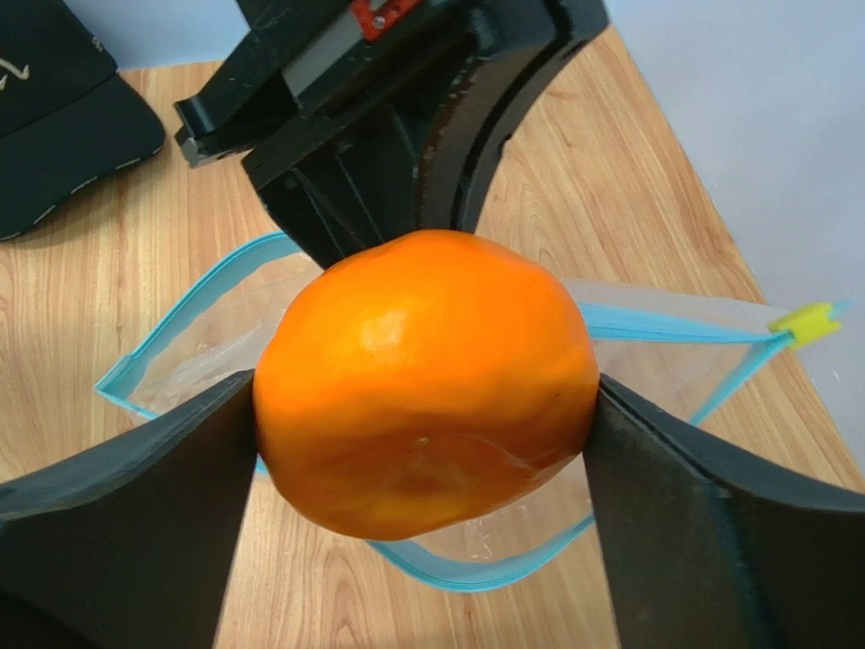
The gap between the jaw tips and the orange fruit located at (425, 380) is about 1.7 in.
